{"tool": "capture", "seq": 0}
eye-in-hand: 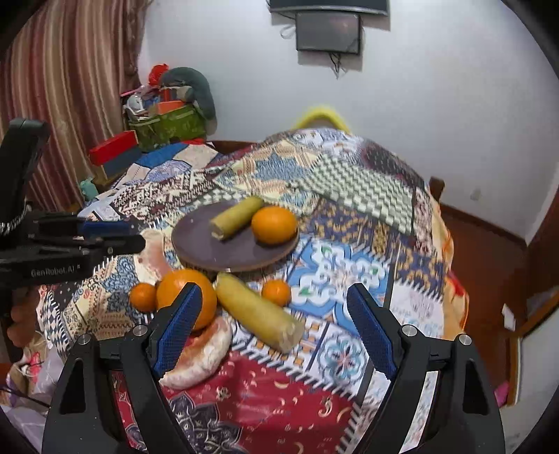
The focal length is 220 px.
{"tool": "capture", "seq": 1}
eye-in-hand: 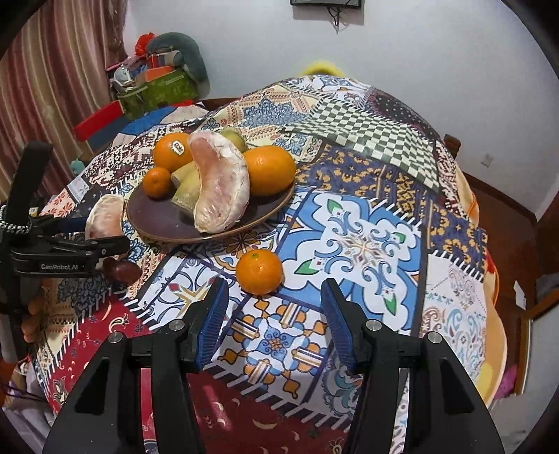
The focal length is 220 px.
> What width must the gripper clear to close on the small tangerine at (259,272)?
3.4 cm
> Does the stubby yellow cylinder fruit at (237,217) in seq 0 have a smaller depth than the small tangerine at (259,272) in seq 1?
nope
